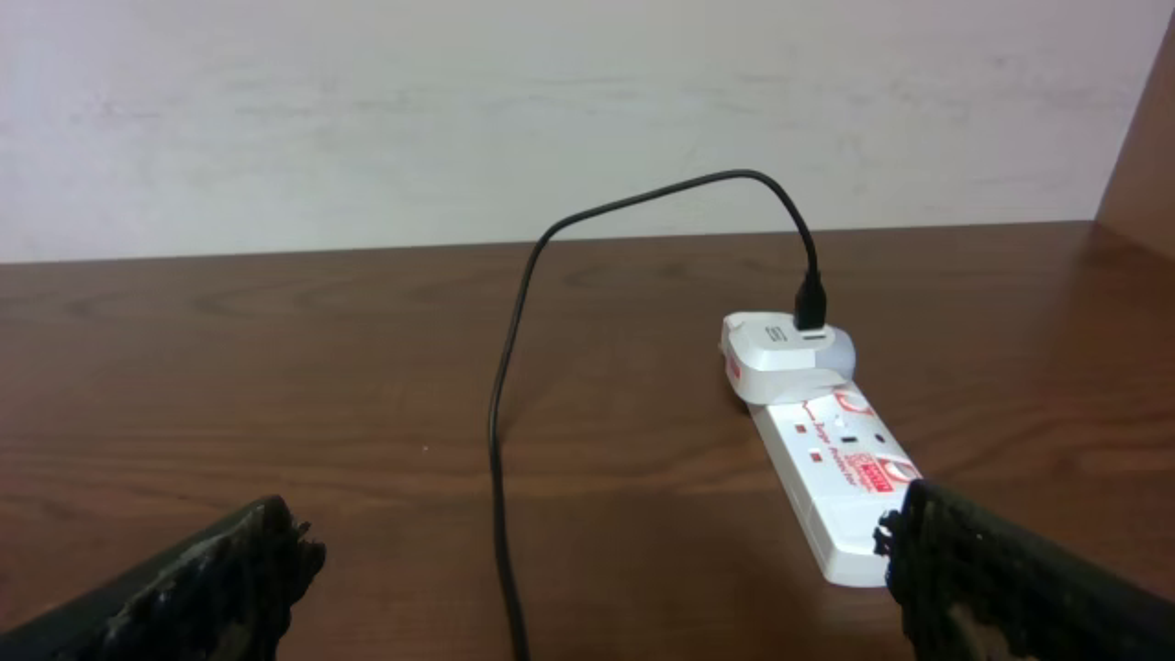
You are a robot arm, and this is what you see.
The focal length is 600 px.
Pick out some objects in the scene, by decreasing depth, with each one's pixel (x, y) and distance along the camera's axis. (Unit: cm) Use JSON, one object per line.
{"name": "black USB cable", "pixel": [810, 300], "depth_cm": 34.0}
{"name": "white power strip", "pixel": [839, 467], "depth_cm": 29.9}

